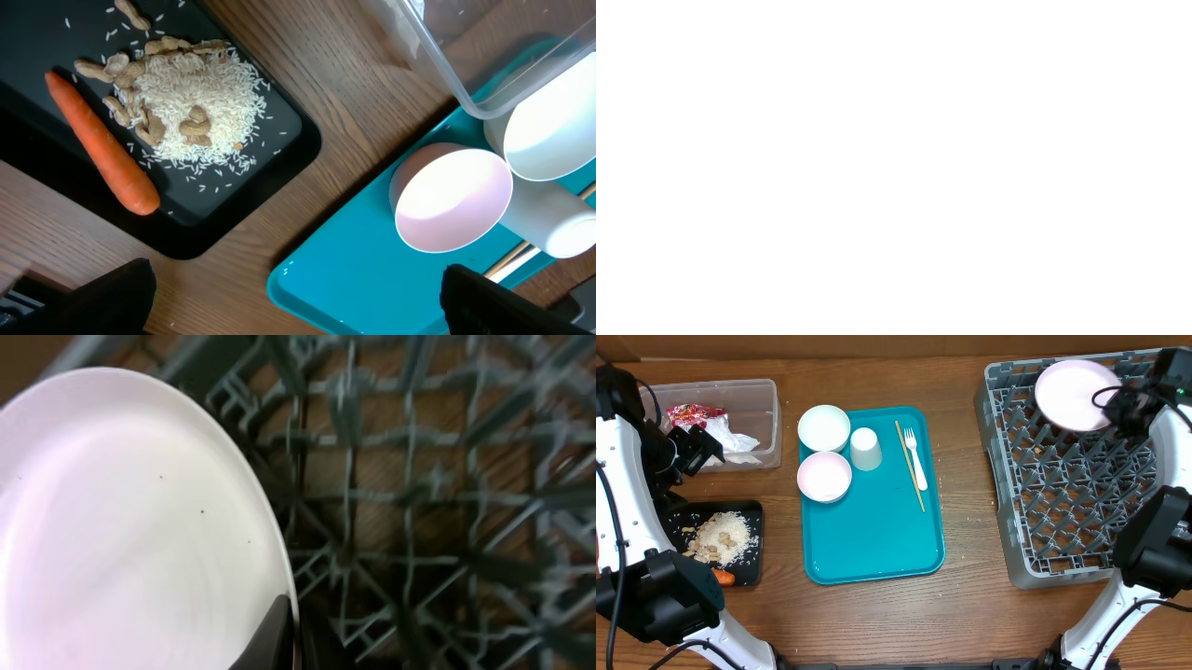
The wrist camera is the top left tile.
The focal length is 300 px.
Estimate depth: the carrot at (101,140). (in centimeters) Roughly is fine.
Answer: 24 centimeters
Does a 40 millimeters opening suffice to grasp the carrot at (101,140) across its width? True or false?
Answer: true
